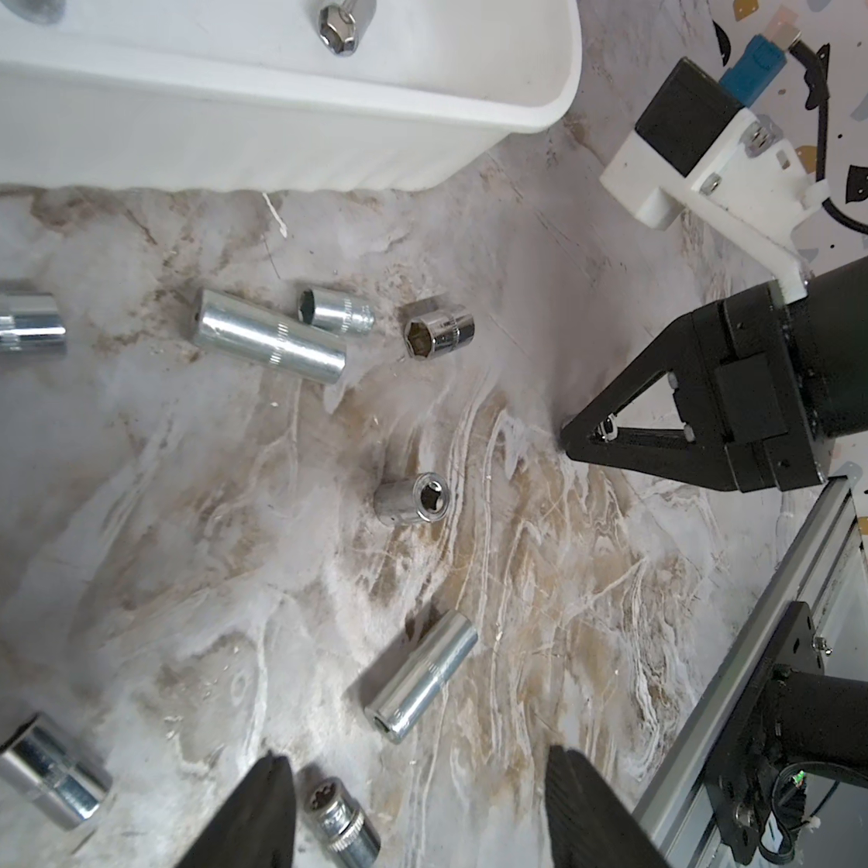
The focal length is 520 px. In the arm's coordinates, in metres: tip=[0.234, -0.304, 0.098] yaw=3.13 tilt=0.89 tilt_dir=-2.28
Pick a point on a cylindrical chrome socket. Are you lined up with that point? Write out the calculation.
Cylindrical chrome socket: pixel (242, 331)
Going straight down, the gripper lands at: (249, 698)
Gap right in the picture ≈ -0.014 m
Gap up in the picture ≈ 0.103 m
Picture right, in the arm's axes = (cos(yaw), sin(yaw)) = (cos(3.13), sin(3.13)) = (-1.000, 0.012)
Picture up, in the arm's axes = (-sin(yaw), cos(yaw)) = (-0.012, -1.000)
Move = gap right · picture right + gap up · picture up = -0.014 · (-1.000, 0.012) + 0.103 · (-0.012, -1.000) = (0.013, -0.103) m
New position = tip + move = (0.234, -0.304) + (0.013, -0.103) = (0.247, -0.407) m
Distance to move = √(0.013² + (-0.103)²) = 0.104 m
Lined up (within 0.02 m)? 0.104 ≥ 0.02, so no
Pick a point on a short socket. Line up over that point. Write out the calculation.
Short socket: pixel (351, 841)
Going straight down, the gripper lands at: (249, 698)
Gap right in the picture ≈ 0.030 m
Gap up in the picture ≈ -0.042 m
Picture right, in the arm's axes = (cos(yaw), sin(yaw)) = (cos(3.13), sin(3.13)) = (-1.000, 0.012)
Picture up, in the arm's axes = (-sin(yaw), cos(yaw)) = (-0.012, -1.000)
Move = gap right · picture right + gap up · picture up = 0.030 · (-1.000, 0.012) + (-0.042) · (-0.012, -1.000) = (-0.029, 0.042) m
New position = tip + move = (0.234, -0.304) + (-0.029, 0.042) = (0.205, -0.262) m
Distance to move = √((-0.029)² + 0.042²) = 0.051 m
Lined up to begin with (within 0.02 m)? 0.051 ≥ 0.02, so no
